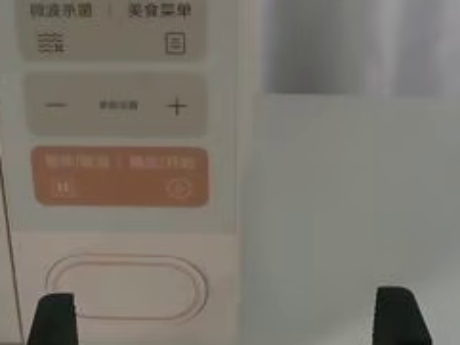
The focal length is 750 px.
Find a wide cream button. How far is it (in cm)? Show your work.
Location: (126, 286)
Opposite edges: (46, 287), (207, 287)
Size in the image = 207 - 46 = 161 px
Physical size ≈ 5.7 cm
Distance = focal length × physical size / size in the image = 750 × 5.7 / 161 = 26.6 cm
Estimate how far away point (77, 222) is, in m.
0.257
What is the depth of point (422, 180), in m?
0.413
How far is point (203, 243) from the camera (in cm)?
25.9
